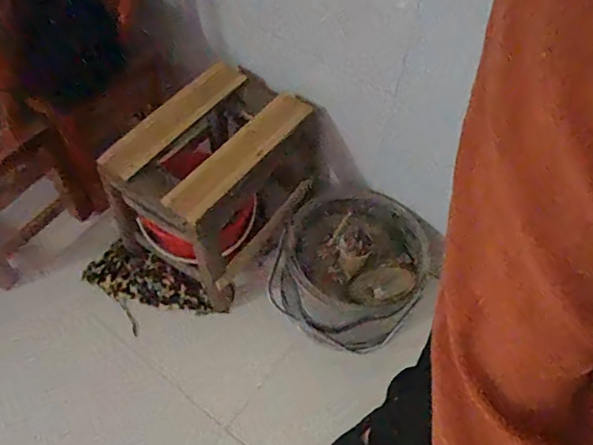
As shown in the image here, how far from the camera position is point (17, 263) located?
1.238 metres

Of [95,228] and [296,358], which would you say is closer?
[296,358]

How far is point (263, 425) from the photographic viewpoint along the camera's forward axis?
1075mm

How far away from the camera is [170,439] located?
1.042m

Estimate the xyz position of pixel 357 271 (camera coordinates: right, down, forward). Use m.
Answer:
(0.133, 0.108, 1.129)

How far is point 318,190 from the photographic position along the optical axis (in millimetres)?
1179

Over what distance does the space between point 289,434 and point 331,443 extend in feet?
0.288

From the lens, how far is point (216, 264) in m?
1.172

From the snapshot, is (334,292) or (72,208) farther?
(72,208)

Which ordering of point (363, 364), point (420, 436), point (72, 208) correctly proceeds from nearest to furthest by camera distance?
point (420, 436)
point (363, 364)
point (72, 208)

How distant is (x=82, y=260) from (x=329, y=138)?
67.6 cm

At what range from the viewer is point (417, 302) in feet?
3.725

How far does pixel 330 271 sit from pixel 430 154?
35.1 cm

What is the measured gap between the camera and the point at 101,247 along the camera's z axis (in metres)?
1.307

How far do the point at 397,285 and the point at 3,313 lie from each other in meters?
0.887

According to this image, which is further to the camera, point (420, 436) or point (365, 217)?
point (365, 217)

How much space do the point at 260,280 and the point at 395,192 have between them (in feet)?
1.232

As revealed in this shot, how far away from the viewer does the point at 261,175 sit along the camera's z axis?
3.635 feet

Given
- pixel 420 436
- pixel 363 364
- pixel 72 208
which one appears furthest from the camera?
pixel 72 208

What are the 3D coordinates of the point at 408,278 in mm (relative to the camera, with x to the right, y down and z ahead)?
(247, 122, 1133)

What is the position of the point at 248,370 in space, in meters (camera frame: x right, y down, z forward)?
(-0.106, 0.326, 1.133)

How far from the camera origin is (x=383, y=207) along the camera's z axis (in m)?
1.176

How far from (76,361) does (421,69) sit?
0.974 meters
